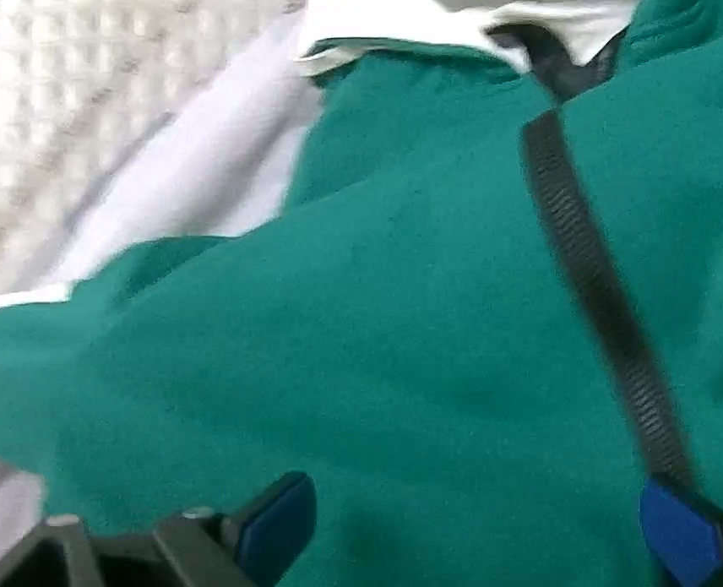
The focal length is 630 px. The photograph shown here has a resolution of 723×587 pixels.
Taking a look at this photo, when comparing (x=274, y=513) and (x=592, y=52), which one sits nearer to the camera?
(x=274, y=513)

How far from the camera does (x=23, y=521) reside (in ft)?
1.363

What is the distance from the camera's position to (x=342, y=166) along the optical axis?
1.119 feet

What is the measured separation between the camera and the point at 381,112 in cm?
32.9

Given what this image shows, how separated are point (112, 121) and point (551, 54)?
0.662 m

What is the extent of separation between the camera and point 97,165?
2.558ft

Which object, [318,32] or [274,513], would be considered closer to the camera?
[274,513]

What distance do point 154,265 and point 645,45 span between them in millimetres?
278

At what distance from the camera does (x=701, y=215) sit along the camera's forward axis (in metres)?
0.141

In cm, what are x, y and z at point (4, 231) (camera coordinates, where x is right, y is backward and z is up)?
(-47.4, -72.6, 8.6)

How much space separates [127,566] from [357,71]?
0.319 meters

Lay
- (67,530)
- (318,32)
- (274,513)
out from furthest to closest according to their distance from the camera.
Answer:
(318,32), (274,513), (67,530)

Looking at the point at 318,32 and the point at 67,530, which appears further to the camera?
the point at 318,32

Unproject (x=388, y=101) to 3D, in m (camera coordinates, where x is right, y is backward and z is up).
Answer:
(0.012, -0.329, 0.104)

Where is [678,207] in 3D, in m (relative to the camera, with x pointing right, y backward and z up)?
(0.080, -0.145, 0.023)

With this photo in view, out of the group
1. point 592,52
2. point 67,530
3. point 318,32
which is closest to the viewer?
point 67,530

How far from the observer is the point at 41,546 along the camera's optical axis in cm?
7.9

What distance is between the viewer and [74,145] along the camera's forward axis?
0.760 m

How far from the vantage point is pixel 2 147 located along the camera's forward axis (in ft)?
2.321

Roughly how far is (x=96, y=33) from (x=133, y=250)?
55.5 centimetres

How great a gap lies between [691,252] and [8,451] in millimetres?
393

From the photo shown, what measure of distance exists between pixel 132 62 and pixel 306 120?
1.393 ft

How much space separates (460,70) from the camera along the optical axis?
0.994 feet
